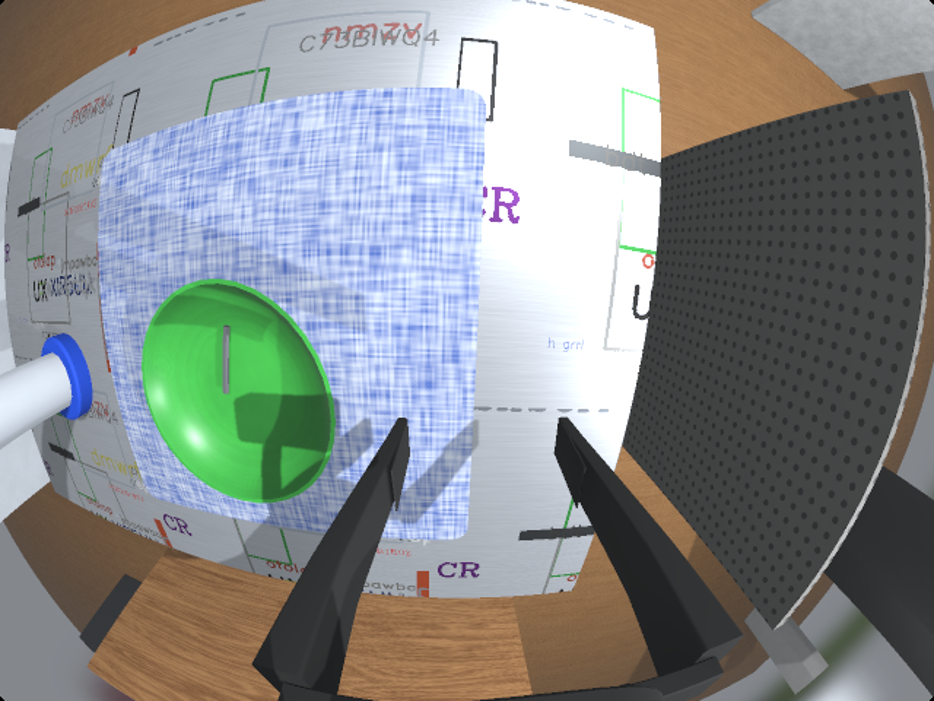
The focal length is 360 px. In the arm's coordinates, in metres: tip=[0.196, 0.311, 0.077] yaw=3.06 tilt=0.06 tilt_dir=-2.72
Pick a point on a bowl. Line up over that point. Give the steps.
Bowl: pixel (261, 402)
Going straight down, the gripper lands at: (471, 381)
Offset right in the image ≈ -0.152 m
Offset up in the image ≈ -0.015 m
Image right, in the arm's axes = (cos(yaw), sin(yaw)) = (cos(3.06), sin(3.06)) = (-0.997, 0.082)
Image up, in the arm's axes = (-sin(yaw), cos(yaw)) = (-0.082, -0.997)
Move = offset right * image right + offset up * image up = -0.152 * (-0.997, 0.082) + (-0.015) * (-0.082, -0.997) = (0.153, 0.002) m
Goal = tip + move = (0.196, 0.311) + (0.153, 0.002) = (0.349, 0.313) m
Length of the move = sqrt(0.153^2 + 0.002^2) = 0.153 m
Lined up already (within 0.02 m)? 0.153 >= 0.02, so no
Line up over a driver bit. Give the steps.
Driver bit: pixel (225, 359)
Going straight down, the gripper lands at: (471, 381)
Offset right in the image ≈ -0.174 m
Offset up in the image ≈ 0.019 m
Image right, in the arm's axes = (cos(yaw), sin(yaw)) = (cos(3.06), sin(3.06)) = (-0.997, 0.082)
Image up, in the arm's axes = (-sin(yaw), cos(yaw)) = (-0.082, -0.997)
Move = offset right * image right + offset up * image up = -0.174 * (-0.997, 0.082) + 0.019 * (-0.082, -0.997) = (0.172, -0.033) m
Goal = tip + move = (0.196, 0.311) + (0.172, -0.033) = (0.368, 0.278) m
Length of the move = sqrt(0.172^2 + (-0.033)^2) = 0.175 m
Lined up already (within 0.02 m)? 0.175 >= 0.02, so no
